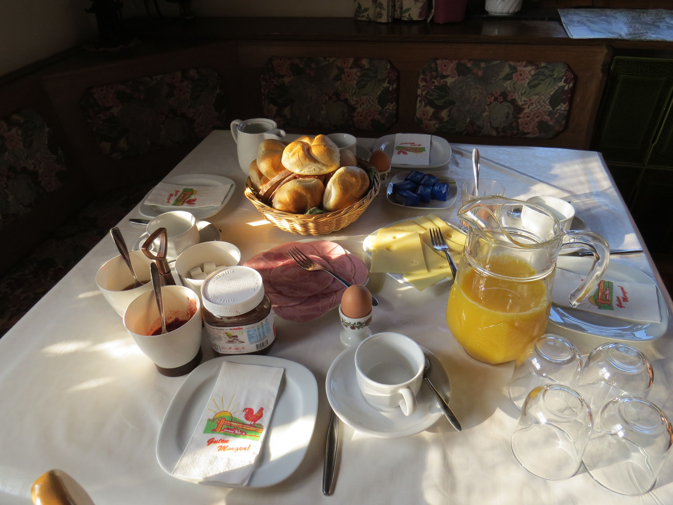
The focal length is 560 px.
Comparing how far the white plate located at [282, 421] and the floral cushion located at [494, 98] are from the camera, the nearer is the white plate.
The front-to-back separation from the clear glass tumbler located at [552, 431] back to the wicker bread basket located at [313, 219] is twenty-nine centimetres.
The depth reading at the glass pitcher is sixty-eight centimetres.
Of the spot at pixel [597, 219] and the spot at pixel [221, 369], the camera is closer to the spot at pixel [221, 369].
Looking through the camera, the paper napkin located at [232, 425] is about sixty-five centimetres away.
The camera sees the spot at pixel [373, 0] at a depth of one hundred ninety-five centimetres.
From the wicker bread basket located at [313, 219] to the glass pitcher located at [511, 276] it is thirty-six centimetres.
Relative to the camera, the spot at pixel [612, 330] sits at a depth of seventy-four centimetres.
